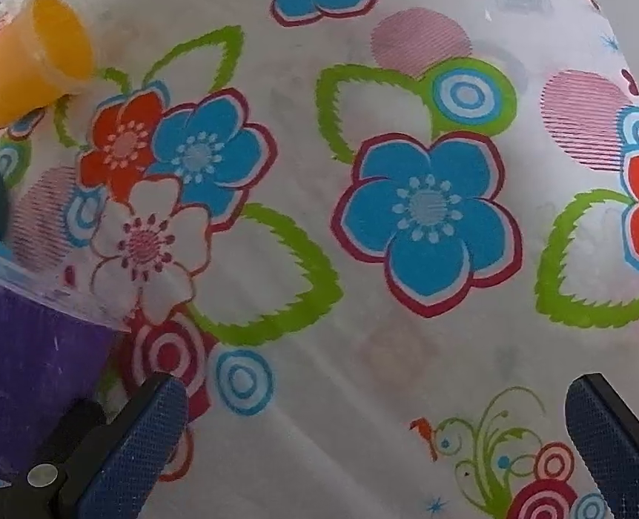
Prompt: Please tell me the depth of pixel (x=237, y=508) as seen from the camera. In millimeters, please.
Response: Approximately 164 millimeters.

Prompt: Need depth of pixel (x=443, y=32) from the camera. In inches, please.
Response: Approximately 8.7 inches.

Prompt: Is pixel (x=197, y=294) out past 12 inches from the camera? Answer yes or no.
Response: No.

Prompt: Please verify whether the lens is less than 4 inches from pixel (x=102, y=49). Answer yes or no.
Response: No.

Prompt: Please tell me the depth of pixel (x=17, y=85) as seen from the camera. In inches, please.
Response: Approximately 8.4 inches.

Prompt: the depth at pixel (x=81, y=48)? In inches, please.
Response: Approximately 9.7 inches.

